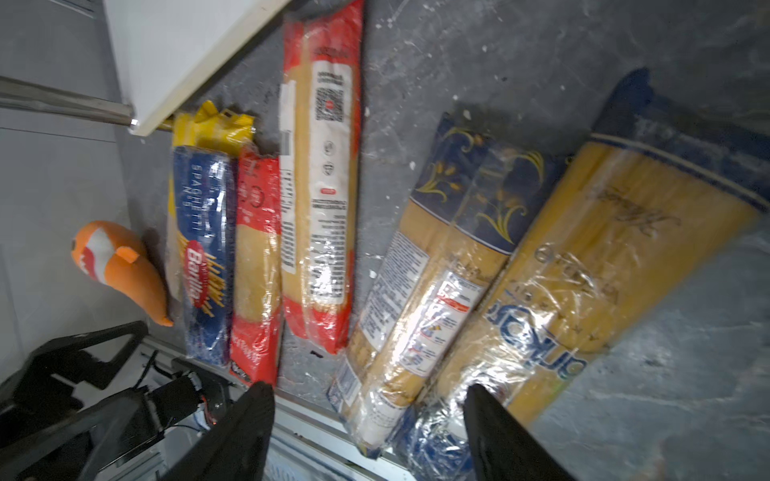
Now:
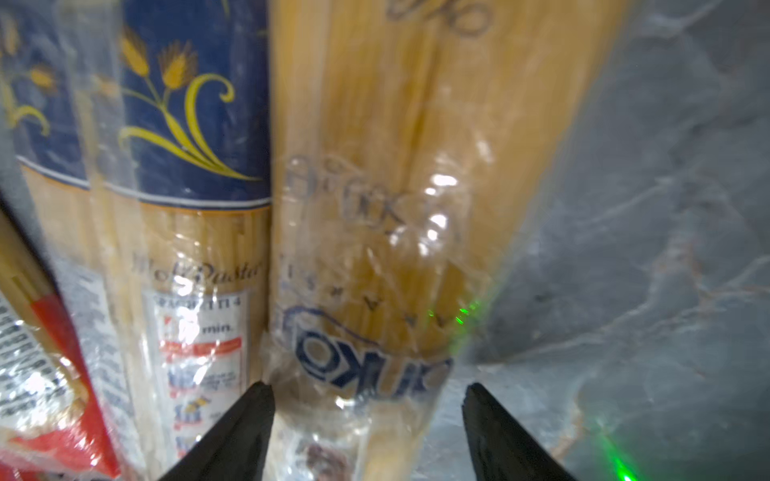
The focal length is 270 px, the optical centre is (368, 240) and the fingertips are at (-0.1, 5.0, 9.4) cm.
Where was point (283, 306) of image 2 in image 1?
[502, 303]
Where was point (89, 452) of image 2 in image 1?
[331, 333]
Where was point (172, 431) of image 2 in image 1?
[413, 335]
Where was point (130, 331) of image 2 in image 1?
[426, 282]
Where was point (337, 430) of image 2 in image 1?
[507, 373]
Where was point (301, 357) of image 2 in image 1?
[502, 329]
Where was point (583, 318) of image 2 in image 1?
[679, 389]
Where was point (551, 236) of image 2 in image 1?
[667, 328]
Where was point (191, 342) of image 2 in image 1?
[452, 298]
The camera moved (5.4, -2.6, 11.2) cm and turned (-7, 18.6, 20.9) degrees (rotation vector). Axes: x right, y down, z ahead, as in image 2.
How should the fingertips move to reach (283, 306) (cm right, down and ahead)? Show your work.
Match in image 1: (502, 303)
Lens distortion: small
Corrected for the turn = (502, 303) rotated by (7, -18.6, -20.9) degrees = (412, 234)
Disparity in x = 412 − 283 = 129 px
Pixels from centre = 412 − 368 = 44 px
Depth = (focal length × move right − pixels from centre × move ahead) / disparity = (270 × 5.4 − 44 × 11.2) / 129 = (1458 − 492.8) / 129 = 965.2 / 129 = 7.5 cm
Right of the camera = (x − centre x) × depth / focal length = (283 − 368) × 7.5 / 270 = -2.4 cm
Down from the camera = (y − centre y) × depth / focal length = (306 − 240) × 7.5 / 270 = 1.8 cm
Offset = (right, down, depth) − fingertips = (-2.4, 1.8, 7.5) − (-0.1, 5.0, 9.4) = (-2.3, -3.2, -1.9) cm
If I closed now, would that point be between the fingertips? no
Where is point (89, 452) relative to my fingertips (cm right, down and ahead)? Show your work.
Match in image 1: (331, 333)
Lens distortion: small
Corrected for the turn = (331, 333) rotated by (7, -18.6, -20.9) degrees = (272, 327)
Disparity in x = 272 − 89 = 183 px
Pixels from centre = 272 − 368 = -96 px
Depth = (focal length × move right − pixels from centre × move ahead) / disparity = (270 × 5.4 − (-96) × 11.2) / 183 = (1458 − (-1075.2)) / 183 = 2533.2 / 183 = 13.8 cm
Right of the camera ≈ -14.3 cm
Down from the camera ≈ 10.2 cm
Offset = (right, down, depth) − fingertips = (-14.3, 10.2, 13.8) − (-0.1, 5.0, 9.4) = (-14.2, 5.2, 4.4) cm
If I closed now, would that point be between the fingertips? no
